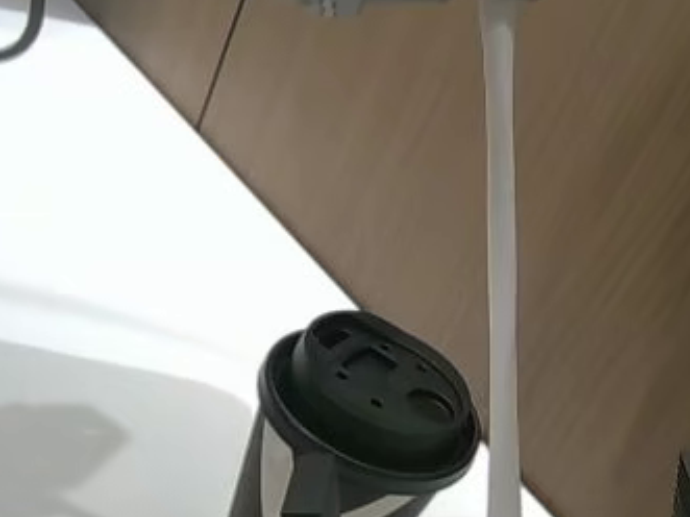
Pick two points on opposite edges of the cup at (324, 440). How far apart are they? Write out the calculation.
Real size: about 7.4 cm
Edges: (259, 395), (422, 509)
Apparent size = sqrt((422 - 259)^2 + (509 - 395)^2) = 199 px
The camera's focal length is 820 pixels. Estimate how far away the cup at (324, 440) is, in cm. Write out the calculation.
Depth = focal length * real size / apparent size = 820 * 7.4 / 199 = 30.5 cm
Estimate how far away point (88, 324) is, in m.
0.43
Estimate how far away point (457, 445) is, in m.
0.31
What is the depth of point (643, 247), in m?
0.43
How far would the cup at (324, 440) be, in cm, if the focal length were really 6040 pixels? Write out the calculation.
Depth = focal length * real size / apparent size = 6040 * 7.4 / 199 = 224.6 cm
